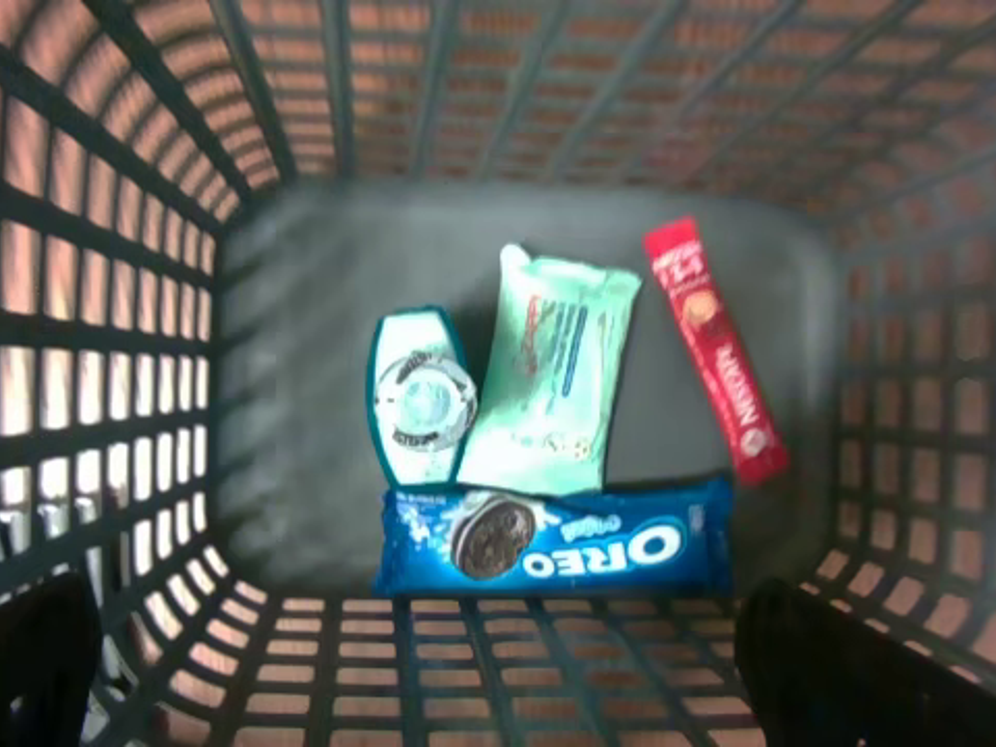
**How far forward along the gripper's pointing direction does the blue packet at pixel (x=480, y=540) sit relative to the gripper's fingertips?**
The forward distance from the fingertips along the tool axis to the blue packet at pixel (x=480, y=540) is 8.4 inches.

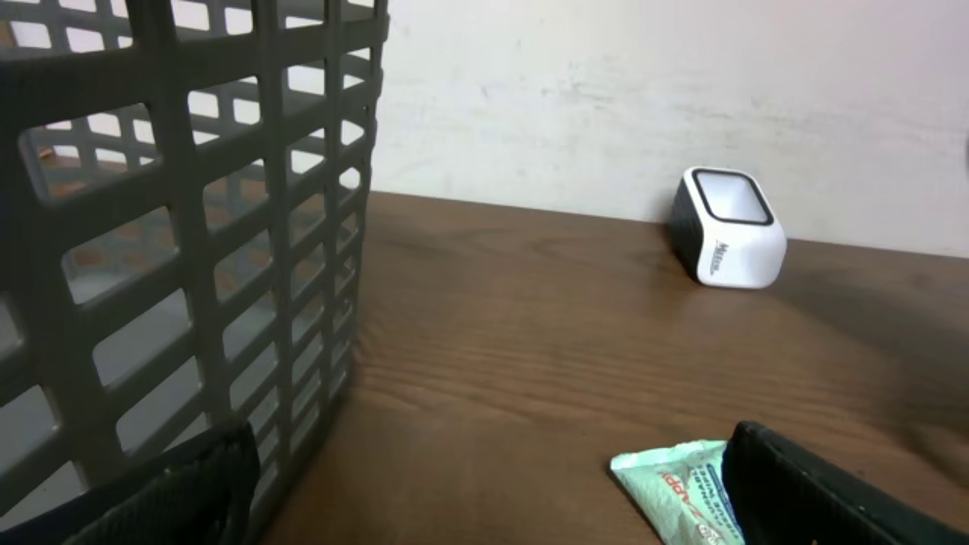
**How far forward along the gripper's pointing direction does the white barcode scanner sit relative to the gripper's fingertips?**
The forward distance from the fingertips along the tool axis to the white barcode scanner is 14.4 inches.

